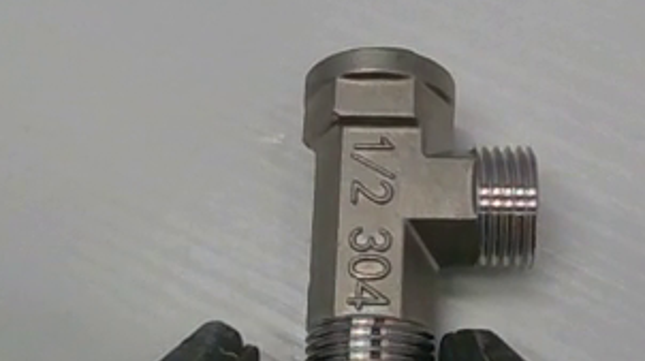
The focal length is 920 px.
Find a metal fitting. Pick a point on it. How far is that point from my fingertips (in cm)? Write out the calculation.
Where the fingertips would meet: at (344, 355), depth ~ 14.9 cm
Metal fitting: at (426, 208), depth ~ 14.3 cm
Forward = object depth - fingertip depth = 14.3 - 14.9 = -0.6 cm
Right of the fingertips ~ 1.3 cm
Down from the fingertips ~ -2.3 cm
Straight-line distance = sqrt(forward**2 + right**2 + down**2) = sqrt((-0.6)**2 + 1.3**2 + (-2.3)**2) = 2.7 cm
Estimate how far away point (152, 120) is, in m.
0.18
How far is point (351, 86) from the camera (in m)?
0.15
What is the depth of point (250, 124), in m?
0.17
